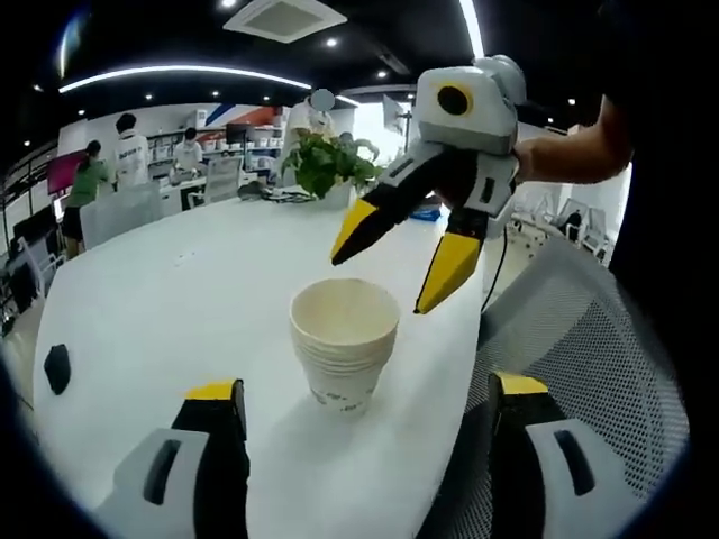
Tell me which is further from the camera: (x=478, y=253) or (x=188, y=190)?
(x=188, y=190)

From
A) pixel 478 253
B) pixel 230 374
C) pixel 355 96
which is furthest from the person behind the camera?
pixel 355 96

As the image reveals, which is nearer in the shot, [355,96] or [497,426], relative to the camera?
[497,426]

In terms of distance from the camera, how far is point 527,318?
272 millimetres

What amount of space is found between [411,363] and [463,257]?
0.560 feet

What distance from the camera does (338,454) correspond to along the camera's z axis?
0.500 feet

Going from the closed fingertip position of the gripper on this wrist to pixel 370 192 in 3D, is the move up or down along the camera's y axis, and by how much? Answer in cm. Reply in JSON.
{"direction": "up", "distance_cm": 10.9}

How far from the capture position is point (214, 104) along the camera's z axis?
3803mm

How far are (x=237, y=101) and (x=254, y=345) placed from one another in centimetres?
637.8

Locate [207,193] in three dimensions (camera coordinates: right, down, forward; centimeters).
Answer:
(-155.0, -73.7, 189.2)

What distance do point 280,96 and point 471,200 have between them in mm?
6652

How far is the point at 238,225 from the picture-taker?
68.0cm

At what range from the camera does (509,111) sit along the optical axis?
0.120 meters

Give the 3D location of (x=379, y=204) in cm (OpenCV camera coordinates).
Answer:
(1.1, -4.6, 16.9)

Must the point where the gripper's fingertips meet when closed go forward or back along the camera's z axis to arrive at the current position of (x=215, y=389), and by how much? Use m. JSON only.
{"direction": "back", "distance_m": 0.046}

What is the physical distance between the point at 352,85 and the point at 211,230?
583.9 cm

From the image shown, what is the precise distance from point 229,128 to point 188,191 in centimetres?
166.3

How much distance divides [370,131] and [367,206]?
6.090 metres

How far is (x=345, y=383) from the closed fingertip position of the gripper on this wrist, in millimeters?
42

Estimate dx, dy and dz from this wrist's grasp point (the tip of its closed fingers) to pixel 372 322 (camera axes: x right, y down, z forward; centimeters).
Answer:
(0.8, -1.3, 3.7)

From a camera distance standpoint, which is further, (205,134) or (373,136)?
(373,136)

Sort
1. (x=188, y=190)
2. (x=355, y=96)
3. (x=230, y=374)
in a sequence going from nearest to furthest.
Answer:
(x=230, y=374), (x=188, y=190), (x=355, y=96)

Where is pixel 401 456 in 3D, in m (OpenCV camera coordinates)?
(0.031, 0.158, 0.153)

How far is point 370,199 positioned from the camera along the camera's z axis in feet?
0.567

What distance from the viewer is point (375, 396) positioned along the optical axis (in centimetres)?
21.0

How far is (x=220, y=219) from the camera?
0.737 meters

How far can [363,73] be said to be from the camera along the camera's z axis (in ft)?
12.782
